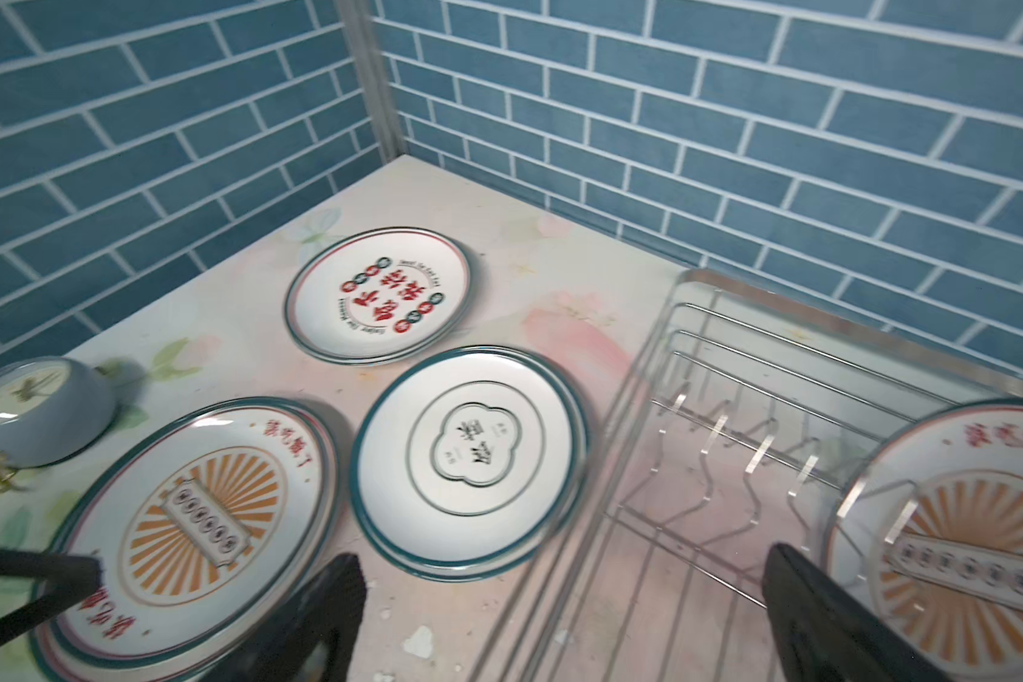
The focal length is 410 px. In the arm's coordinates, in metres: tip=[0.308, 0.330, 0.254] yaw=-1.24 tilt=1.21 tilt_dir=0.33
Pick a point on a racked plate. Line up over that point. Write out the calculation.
Racked plate: at (975, 540)
Where the gripper would land: (552, 680)
Offset right in the picture ≈ 0.241 m
Offset up in the picture ≈ 0.049 m
Picture right, in the arm's axes = (cos(yaw), sin(yaw)) = (cos(-1.24), sin(-1.24)) = (0.325, -0.946)
Picture up, in the arm's axes = (-sin(yaw), cos(yaw)) = (0.946, 0.325)
Move = offset right · picture right + offset up · picture up = 0.241 · (0.325, -0.946) + 0.049 · (0.946, 0.325) = (0.125, -0.212) m
New position = tip + move = (0.308, 0.330) + (0.125, -0.212) = (0.433, 0.118) m
Distance to move = √(0.125² + (-0.212)²) = 0.246 m
Lined up to begin with (within 0.02 m)? 0.246 ≥ 0.02, so no
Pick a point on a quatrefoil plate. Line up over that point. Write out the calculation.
Quatrefoil plate: at (469, 452)
Where the gripper would land: (552, 680)
Offset right in the picture ≈ -0.070 m
Offset up in the picture ≈ 0.144 m
Picture right, in the arm's axes = (cos(yaw), sin(yaw)) = (cos(-1.24), sin(-1.24)) = (0.325, -0.946)
Picture up, in the arm's axes = (-sin(yaw), cos(yaw)) = (0.946, 0.325)
Move = offset right · picture right + offset up · picture up = -0.070 · (0.325, -0.946) + 0.144 · (0.946, 0.325) = (0.113, 0.113) m
New position = tip + move = (0.308, 0.330) + (0.113, 0.113) = (0.421, 0.443) m
Distance to move = √(0.113² + 0.113²) = 0.160 m
Lined up to begin with (within 0.02 m)? 0.160 ≥ 0.02, so no
